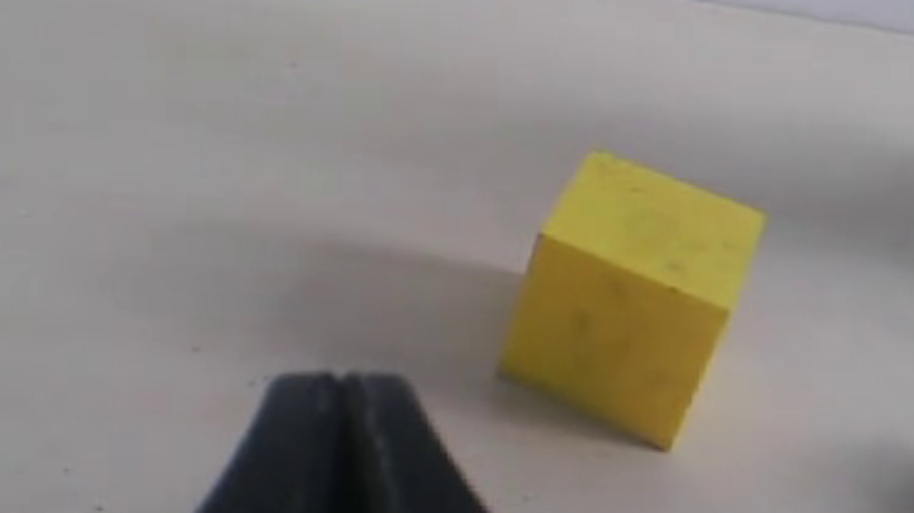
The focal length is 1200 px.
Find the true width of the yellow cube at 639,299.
2.4 inches
